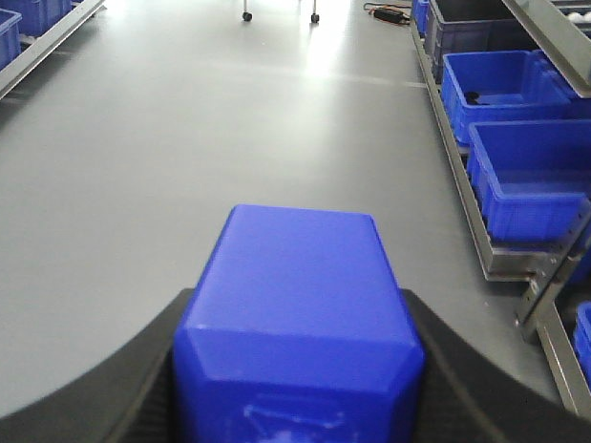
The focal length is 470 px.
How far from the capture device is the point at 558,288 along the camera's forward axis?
1146mm

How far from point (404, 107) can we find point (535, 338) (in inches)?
49.60

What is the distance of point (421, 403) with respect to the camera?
0.297 feet

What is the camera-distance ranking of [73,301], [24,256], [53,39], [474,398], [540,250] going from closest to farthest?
[474,398] < [540,250] < [73,301] < [24,256] < [53,39]

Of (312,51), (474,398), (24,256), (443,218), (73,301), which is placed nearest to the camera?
(474,398)

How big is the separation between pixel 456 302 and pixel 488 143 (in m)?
0.49

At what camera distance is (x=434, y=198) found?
1.72m

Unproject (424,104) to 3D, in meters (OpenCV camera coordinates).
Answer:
(0.610, -0.555, 2.220)

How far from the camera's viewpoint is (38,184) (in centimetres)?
168.7

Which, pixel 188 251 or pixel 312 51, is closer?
pixel 188 251

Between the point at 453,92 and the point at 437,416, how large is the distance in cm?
173.7

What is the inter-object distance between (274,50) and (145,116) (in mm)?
926

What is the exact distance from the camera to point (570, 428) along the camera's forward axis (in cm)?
7.0

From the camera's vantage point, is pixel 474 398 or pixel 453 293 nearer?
pixel 474 398

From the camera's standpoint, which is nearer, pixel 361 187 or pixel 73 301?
pixel 73 301

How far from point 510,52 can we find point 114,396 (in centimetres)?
199.2

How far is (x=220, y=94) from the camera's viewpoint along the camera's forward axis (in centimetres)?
223.2

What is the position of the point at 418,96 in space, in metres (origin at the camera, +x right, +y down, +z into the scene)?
(0.597, -0.606, 2.274)

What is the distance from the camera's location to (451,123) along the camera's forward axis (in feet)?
5.59

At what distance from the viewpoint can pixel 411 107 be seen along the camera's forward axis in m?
2.19

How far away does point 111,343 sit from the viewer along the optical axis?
1233mm

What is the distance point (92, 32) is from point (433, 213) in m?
2.20

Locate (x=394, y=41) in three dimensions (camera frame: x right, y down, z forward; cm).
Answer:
(58.9, -107.1, 277.7)
